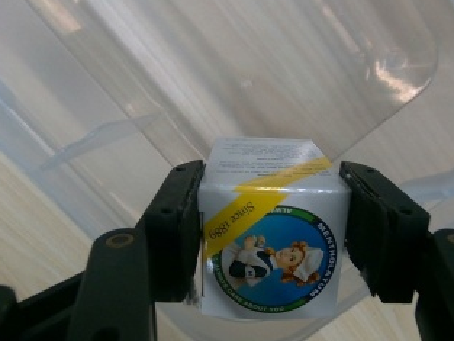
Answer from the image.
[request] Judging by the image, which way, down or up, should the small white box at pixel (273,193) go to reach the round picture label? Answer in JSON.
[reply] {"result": "down"}
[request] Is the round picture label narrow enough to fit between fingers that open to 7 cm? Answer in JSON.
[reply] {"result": true}
